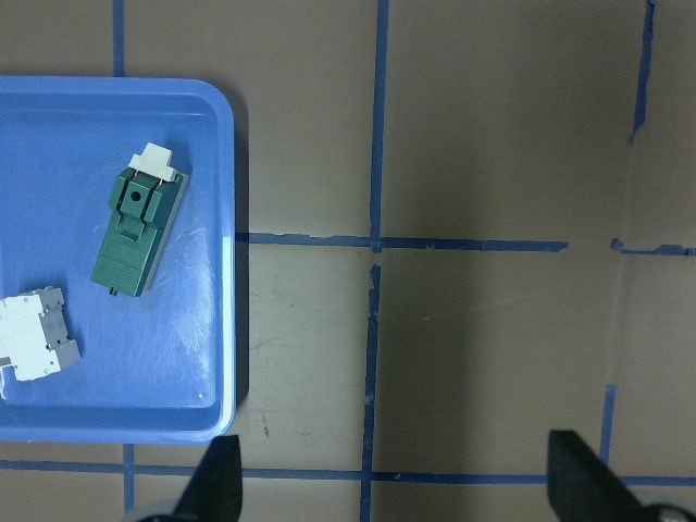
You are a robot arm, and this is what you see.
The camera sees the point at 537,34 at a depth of 46.2 cm.
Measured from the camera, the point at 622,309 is 49.5 cm away.
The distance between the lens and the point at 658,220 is 48.5 cm.
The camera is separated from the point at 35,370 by 46.1 cm.
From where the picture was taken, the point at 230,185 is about 45.1 cm away.
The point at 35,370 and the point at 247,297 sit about 20.2 cm from each other.
